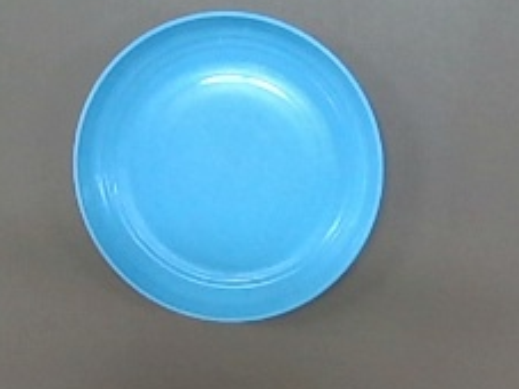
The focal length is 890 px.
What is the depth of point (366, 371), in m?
0.62
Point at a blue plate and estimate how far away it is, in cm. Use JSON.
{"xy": [229, 165], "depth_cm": 57.9}
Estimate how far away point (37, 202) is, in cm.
59.5
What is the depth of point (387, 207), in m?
0.59
